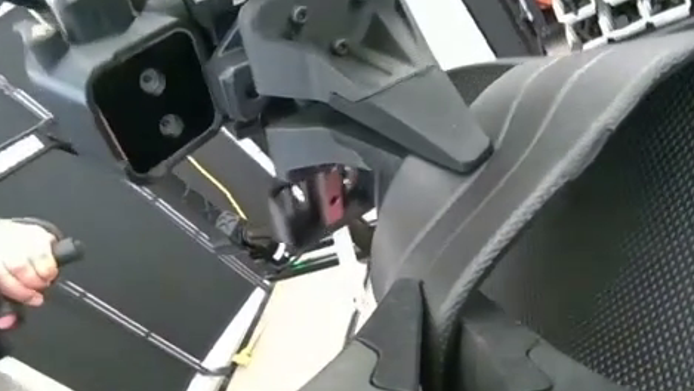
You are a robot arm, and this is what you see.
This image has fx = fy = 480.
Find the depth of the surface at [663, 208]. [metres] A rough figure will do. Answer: 0.11 metres
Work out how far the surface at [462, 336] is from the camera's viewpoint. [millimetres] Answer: 77 millimetres
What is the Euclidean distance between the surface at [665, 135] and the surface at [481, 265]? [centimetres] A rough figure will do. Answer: 6 centimetres
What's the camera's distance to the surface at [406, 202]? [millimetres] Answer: 128 millimetres
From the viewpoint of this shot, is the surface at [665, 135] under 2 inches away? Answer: no
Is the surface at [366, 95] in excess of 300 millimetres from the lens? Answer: no
